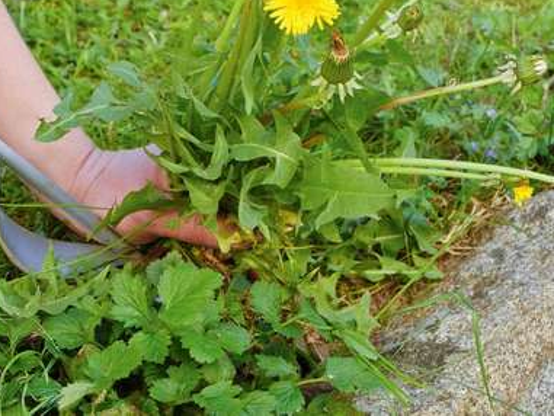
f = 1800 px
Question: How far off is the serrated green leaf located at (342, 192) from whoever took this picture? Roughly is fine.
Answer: Around 94 centimeters

